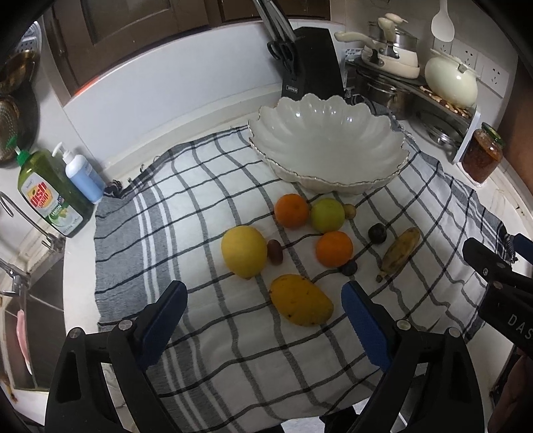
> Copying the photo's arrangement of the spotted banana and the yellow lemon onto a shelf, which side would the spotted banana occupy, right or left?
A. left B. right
B
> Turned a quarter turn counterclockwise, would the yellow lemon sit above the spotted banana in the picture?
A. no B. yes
A
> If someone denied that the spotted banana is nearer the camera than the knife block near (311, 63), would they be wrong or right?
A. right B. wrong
B
